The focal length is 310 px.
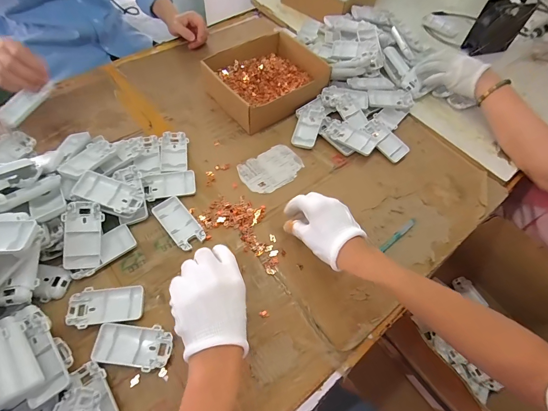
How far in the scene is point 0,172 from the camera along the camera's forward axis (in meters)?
0.427

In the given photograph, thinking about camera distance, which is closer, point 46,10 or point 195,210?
point 195,210

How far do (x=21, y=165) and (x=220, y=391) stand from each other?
416 millimetres

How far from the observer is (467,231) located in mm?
528

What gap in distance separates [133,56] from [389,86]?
0.577 metres

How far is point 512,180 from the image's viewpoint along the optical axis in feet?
1.897

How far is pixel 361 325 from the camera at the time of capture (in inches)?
17.32

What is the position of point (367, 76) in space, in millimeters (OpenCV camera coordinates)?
(203, -280, 683)

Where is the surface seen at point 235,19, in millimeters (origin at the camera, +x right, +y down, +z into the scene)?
(-106, -511, 857)

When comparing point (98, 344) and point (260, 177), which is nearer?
point (98, 344)

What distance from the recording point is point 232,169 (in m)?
0.564

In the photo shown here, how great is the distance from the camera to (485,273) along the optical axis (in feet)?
2.616

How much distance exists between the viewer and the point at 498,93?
0.586 metres

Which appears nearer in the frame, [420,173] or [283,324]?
[283,324]

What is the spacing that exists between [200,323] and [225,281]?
0.050 m

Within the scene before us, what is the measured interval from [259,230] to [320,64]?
37.3 cm

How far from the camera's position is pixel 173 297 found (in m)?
0.337

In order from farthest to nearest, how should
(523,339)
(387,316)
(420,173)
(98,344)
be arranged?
(420,173) > (387,316) > (98,344) > (523,339)

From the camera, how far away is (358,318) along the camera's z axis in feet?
1.459

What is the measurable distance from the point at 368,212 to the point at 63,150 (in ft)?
1.695

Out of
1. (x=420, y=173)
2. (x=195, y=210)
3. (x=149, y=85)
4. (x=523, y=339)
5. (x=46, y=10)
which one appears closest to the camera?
(x=523, y=339)

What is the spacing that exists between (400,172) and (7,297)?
0.623 metres

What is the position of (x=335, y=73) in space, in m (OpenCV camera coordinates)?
(0.128, -0.274, 0.648)
